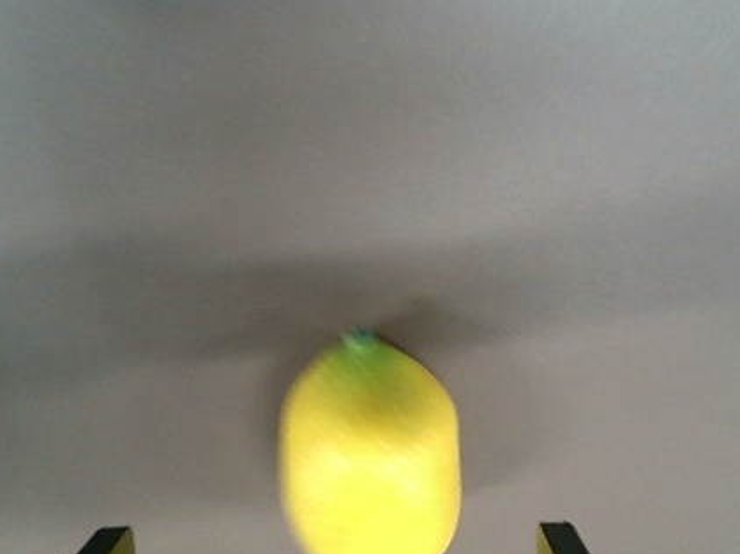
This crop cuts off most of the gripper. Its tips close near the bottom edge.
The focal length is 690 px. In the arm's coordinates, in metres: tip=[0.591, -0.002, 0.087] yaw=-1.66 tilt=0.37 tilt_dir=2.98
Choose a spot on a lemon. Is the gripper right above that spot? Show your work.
Lemon: at (370, 422)
Where the gripper would land: (352, 393)
Error right in the image ≈ 0.006 m
Error up in the image ≈ -0.006 m
Image right, in the arm's axes = (cos(yaw), sin(yaw)) = (cos(-1.66), sin(-1.66)) = (-0.089, -0.996)
Image up, in the arm's axes = (-sin(yaw), cos(yaw)) = (0.996, -0.089)
Move = error right × image right + error up × image up = 0.006 × (-0.089, -0.996) + (-0.006) × (0.996, -0.089) = (-0.007, -0.005) m
New position = tip + move = (0.591, -0.002) + (-0.007, -0.005) = (0.584, -0.007) m
Length of the move = √((-0.007)² + (-0.005)²) = 0.009 m
Lined up (within 0.02 m)? 0.009 < 0.02, so yes
